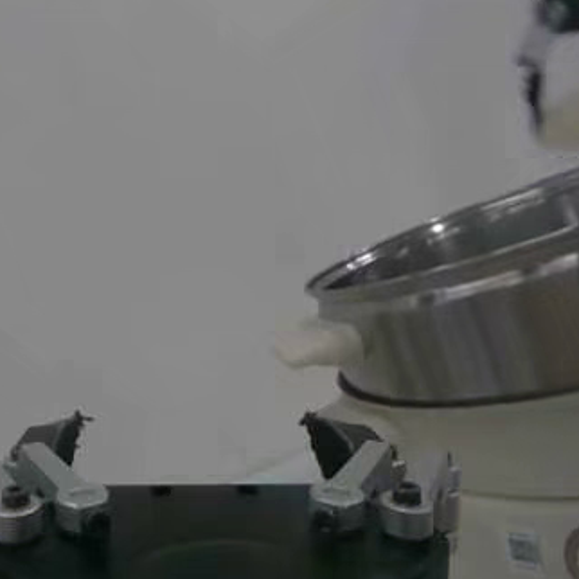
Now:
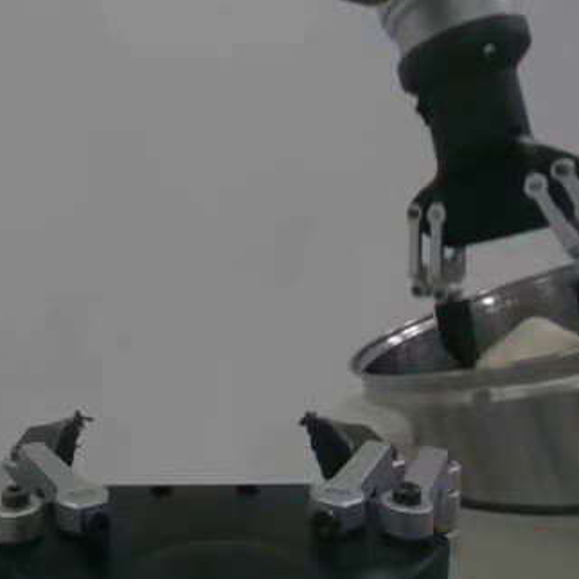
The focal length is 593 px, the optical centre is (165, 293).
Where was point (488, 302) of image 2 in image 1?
[437, 230]
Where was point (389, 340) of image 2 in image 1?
[346, 266]
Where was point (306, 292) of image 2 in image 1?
[265, 231]
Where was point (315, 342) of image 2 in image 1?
[274, 280]
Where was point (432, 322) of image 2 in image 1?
[383, 250]
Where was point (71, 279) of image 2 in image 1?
[32, 223]
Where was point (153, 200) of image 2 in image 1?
[112, 142]
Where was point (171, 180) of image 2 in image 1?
[130, 122]
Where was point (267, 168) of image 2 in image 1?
[224, 108]
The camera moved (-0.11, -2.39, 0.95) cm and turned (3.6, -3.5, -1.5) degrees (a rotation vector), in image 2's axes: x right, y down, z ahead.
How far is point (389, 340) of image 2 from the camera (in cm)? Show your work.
In image 1: (346, 266)
Lens distortion: small
Corrected for the turn = (346, 266) rotated by (-3.6, 3.5, 1.5) degrees = (386, 308)
Shift in y = 308 - 340 = -32 px
Pixels from centre = 308 - 293 = 15 px
Depth = (focal length * move down - pixels from centre * move ahead) / shift = (593 * (-2.39) - 15 * 0.95) / (-32) = (-1417.27 - 14.25) / (-32) = -1431.52 / (-32) = 44.7 cm
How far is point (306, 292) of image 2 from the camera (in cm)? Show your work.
In image 1: (265, 231)
Lens distortion: small
Corrected for the turn = (265, 231) rotated by (-3.6, 3.5, 1.5) degrees = (303, 271)
Shift in y = 271 - 292 = -21 px
Pixels from centre = 271 - 293 = -22 px
Depth = (focal length * move down - pixels from centre * move ahead) / shift = (593 * (-2.39) - (-22) * 0.95) / (-21) = (-1417.27 - (-20.9)) / (-21) = -1396.37 / (-21) = 66.5 cm
